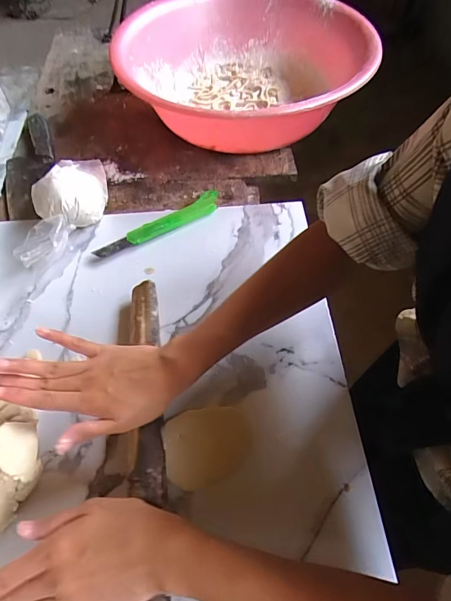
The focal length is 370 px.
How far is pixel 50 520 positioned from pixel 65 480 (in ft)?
0.24

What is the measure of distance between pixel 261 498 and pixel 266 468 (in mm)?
26

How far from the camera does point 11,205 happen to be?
1.805ft

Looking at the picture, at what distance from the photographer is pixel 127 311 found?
0.45m

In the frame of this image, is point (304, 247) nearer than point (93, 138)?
Yes

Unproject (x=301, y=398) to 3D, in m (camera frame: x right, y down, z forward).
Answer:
(0.081, 0.104, 0.401)

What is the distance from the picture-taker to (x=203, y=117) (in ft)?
1.58

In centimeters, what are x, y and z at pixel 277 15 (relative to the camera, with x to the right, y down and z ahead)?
(10.1, -55.3, 70.9)

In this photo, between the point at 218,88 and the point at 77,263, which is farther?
the point at 218,88

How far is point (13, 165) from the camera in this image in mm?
594

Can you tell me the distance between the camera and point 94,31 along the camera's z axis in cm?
80.8

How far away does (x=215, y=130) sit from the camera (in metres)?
0.52

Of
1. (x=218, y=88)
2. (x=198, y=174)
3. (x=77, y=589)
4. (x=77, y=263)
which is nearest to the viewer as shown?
(x=77, y=589)

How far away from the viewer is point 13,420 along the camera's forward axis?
34.6cm

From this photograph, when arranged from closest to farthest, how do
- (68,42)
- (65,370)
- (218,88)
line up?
1. (65,370)
2. (218,88)
3. (68,42)

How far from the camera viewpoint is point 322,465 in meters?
0.37

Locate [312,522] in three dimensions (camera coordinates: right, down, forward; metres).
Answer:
(0.078, 0.200, 0.343)

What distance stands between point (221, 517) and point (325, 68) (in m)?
0.75

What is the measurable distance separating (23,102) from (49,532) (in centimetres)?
253.3

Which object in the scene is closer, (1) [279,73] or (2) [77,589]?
(2) [77,589]

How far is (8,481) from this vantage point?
328 millimetres

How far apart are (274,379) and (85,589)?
0.786 ft

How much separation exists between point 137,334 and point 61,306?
12.3cm
